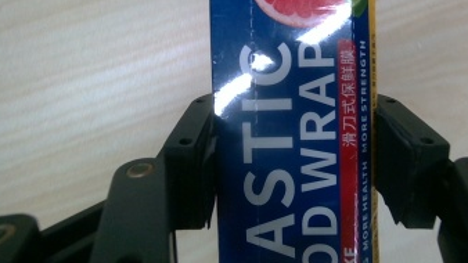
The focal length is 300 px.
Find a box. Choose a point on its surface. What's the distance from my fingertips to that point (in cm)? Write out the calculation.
Where the fingertips would meet: at (291, 114), depth: about 11.2 cm
Box: at (291, 3), depth: about 8.4 cm
Ahead = object depth - fingertip depth = 8.4 - 11.2 = -2.8 cm
Right of the fingertips: about -0.3 cm
Down from the fingertips: about -3.3 cm
Total distance = sqrt(ahead^2 + right^2 + down^2) = sqrt((-2.8)^2 + (-0.3)^2 + (-3.3)^2) = 4.3 cm
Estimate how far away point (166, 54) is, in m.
0.14
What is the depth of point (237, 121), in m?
0.09
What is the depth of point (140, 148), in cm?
13.6
